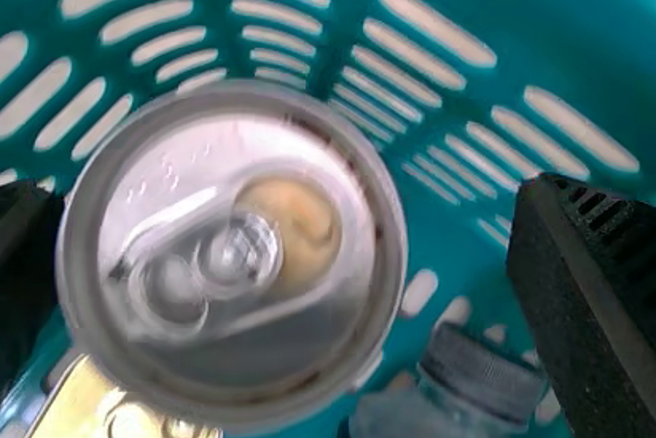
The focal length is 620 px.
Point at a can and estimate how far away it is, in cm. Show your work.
Position in the image: (230, 260)
Opposite edges: (177, 415), (290, 90)
Apparent span = √((290 − 177)² + (415 − 90)²) = 344 px
Actual span ≈ 5.3 cm
Depth = focal length × actual span ÷ apparent span = 620 × 5.3 ÷ 344 = 9.6 cm
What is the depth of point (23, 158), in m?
0.145
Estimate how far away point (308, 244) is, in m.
0.096
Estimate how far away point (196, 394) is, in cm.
9.5
